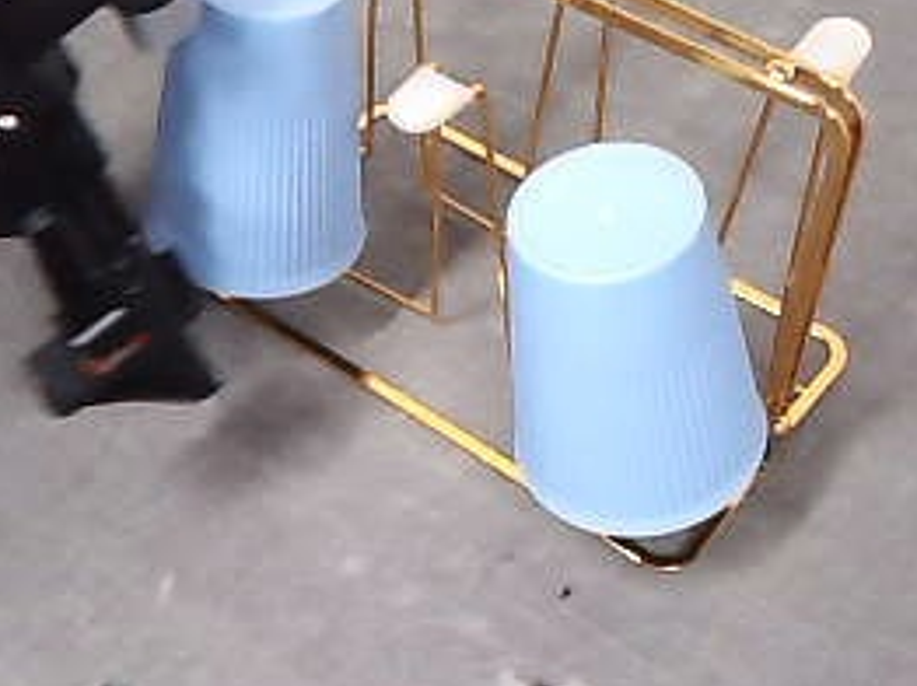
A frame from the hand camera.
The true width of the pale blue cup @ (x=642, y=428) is 0.065 m.
